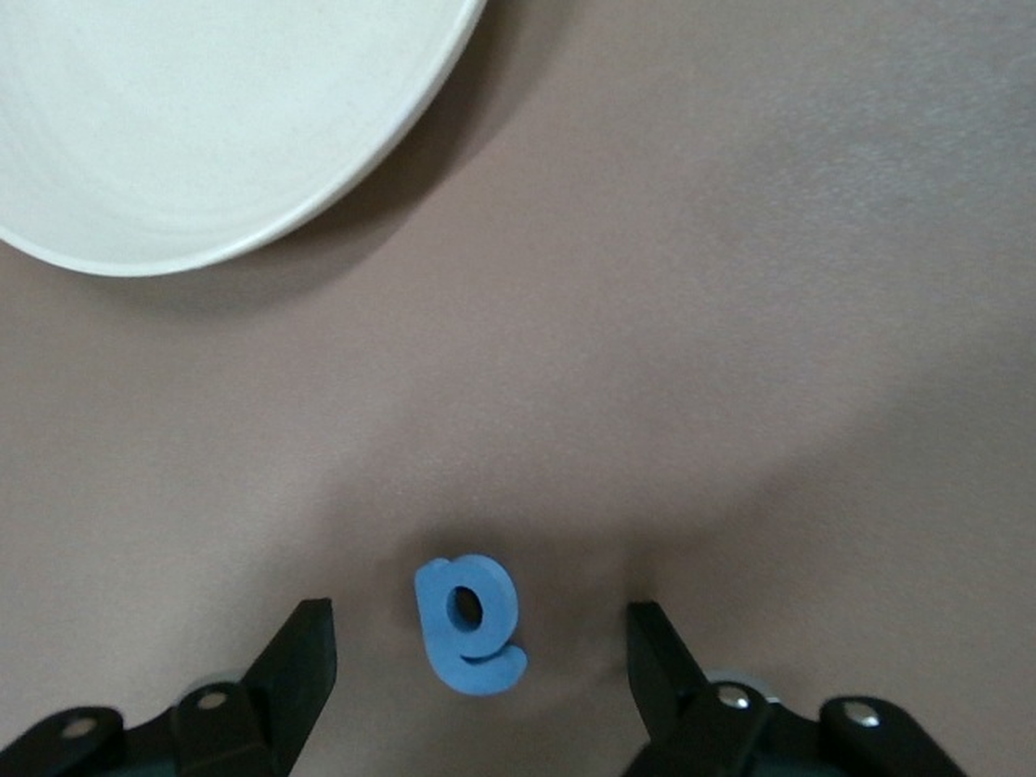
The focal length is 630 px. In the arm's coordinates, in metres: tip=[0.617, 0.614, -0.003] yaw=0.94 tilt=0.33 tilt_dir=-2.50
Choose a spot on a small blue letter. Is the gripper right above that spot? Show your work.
Small blue letter: pixel (473, 656)
Where the gripper would land: (480, 619)
Error right in the image ≈ 0.003 m
Error up in the image ≈ -0.004 m
Image right, in the arm's axes = (cos(yaw), sin(yaw)) = (cos(0.94), sin(0.94)) = (0.590, 0.808)
Image up, in the arm's axes = (-sin(yaw), cos(yaw)) = (-0.808, 0.590)
Move = error right × image right + error up × image up = 0.003 × (0.590, 0.808) + (-0.004) × (-0.808, 0.590) = (0.005, 0.000) m
Goal = tip + move = (0.617, 0.614) + (0.005, 0.000) = (0.622, 0.614) m
Distance to move = √(0.005² + 0.000²) = 0.005 m
Lined up (within 0.02 m)? 0.005 < 0.02, so yes
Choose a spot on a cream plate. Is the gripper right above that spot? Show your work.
Cream plate: pixel (178, 130)
Where the gripper would land: (480, 619)
Error right in the image ≈ -0.084 m
Error up in the image ≈ 0.134 m
Image right, in the arm's axes = (cos(yaw), sin(yaw)) = (cos(0.94), sin(0.94)) = (0.590, 0.808)
Image up, in the arm's axes = (-sin(yaw), cos(yaw)) = (-0.808, 0.590)
Move = error right × image right + error up × image up = -0.084 × (0.590, 0.808) + 0.134 × (-0.808, 0.590) = (-0.158, 0.011) m
Goal = tip + move = (0.617, 0.614) + (-0.158, 0.011) = (0.459, 0.625) m
Distance to move = √((-0.158)² + 0.011²) = 0.158 m
Lined up (within 0.02 m)? 0.158 ≥ 0.02, so no
